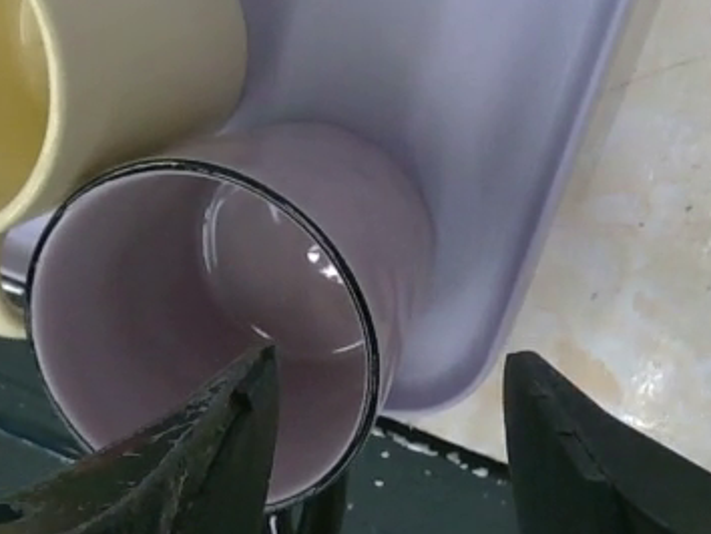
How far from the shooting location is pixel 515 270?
0.245 meters

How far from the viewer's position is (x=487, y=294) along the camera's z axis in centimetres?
25.0

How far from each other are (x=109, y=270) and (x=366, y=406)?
0.082 m

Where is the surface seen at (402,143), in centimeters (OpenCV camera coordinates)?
(1.5, -3.8, 24.3)

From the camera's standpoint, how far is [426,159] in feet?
0.794

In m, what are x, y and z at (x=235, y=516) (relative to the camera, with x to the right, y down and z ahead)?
(-0.017, 0.035, 0.114)

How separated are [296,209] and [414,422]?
0.436 feet

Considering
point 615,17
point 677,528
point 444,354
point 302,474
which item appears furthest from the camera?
point 444,354

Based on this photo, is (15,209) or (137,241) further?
(137,241)

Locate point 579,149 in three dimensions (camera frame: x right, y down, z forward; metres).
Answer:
(0.067, -0.035, 0.232)

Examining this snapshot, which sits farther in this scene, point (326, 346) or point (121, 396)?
point (326, 346)

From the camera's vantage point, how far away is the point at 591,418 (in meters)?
0.103

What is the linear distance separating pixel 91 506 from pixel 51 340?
131 mm

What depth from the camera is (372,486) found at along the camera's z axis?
28.7cm

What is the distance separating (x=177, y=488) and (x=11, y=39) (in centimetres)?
19.6

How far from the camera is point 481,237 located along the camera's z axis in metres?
0.245

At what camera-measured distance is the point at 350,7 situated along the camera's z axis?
234 mm

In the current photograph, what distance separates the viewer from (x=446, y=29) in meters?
0.228

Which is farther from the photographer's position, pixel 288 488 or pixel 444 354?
pixel 444 354

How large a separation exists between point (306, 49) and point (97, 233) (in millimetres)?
88

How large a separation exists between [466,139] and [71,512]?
183 millimetres

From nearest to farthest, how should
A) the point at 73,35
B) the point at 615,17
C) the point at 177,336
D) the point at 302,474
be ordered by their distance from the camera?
the point at 73,35
the point at 302,474
the point at 615,17
the point at 177,336

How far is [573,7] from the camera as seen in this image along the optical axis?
21.6cm
